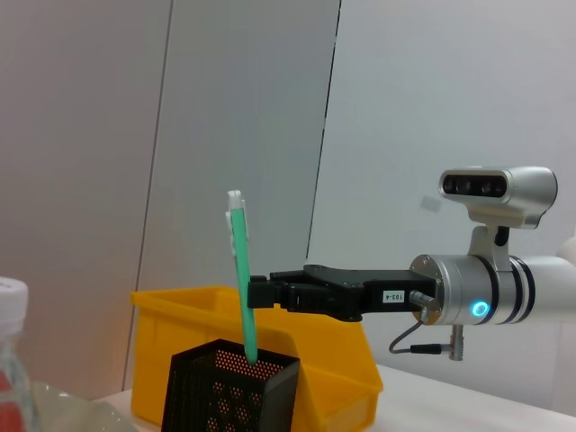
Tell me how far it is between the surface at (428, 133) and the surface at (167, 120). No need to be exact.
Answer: 45 cm.
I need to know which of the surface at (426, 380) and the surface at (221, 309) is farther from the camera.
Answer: The surface at (426, 380).
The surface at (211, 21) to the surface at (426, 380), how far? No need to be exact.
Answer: 58 cm.
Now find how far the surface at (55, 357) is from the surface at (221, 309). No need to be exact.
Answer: 18 cm.
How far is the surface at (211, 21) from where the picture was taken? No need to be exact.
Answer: 66 cm.
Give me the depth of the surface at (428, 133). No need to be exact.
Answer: 88 cm.
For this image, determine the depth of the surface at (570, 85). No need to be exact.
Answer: 80 cm.
